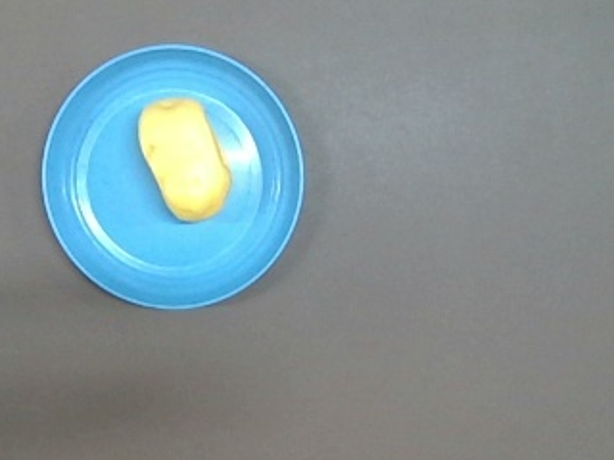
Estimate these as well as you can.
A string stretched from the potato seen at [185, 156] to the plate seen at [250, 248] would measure 3.6 inches.
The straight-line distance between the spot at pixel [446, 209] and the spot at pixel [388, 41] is 5.4 inches.
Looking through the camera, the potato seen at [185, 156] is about 20.8 inches away.
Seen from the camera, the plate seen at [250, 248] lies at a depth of 22.5 inches.
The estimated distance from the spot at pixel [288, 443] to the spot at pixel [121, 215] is 9.0 inches.
